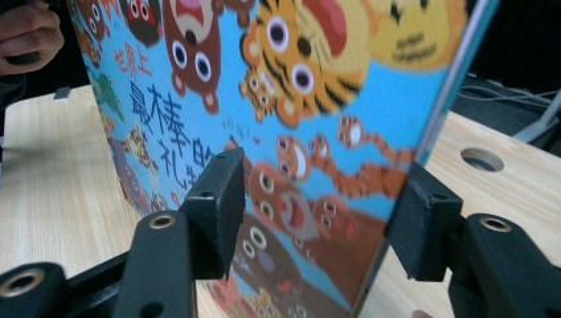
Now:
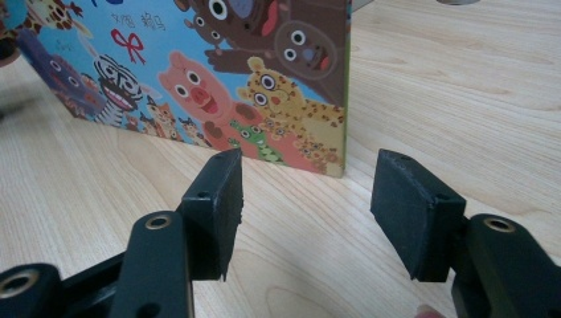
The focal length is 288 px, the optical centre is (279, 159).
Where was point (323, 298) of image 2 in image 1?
out of view
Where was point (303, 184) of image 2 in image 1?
out of view
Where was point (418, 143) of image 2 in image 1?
out of view
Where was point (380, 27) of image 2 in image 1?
hidden
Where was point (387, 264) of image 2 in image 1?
out of view
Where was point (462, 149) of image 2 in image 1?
out of view
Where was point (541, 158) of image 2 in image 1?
out of view
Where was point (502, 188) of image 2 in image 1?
out of view
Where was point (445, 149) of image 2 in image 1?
out of view
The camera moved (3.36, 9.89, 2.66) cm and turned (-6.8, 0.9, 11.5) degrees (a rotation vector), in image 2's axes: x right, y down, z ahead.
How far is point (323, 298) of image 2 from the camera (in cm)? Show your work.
Match in image 1: out of view, so can't triangulate
Estimated depth ~ 13.8 cm
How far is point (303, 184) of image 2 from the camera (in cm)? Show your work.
Match in image 1: out of view, so can't triangulate
Estimated depth ~ 18.7 cm
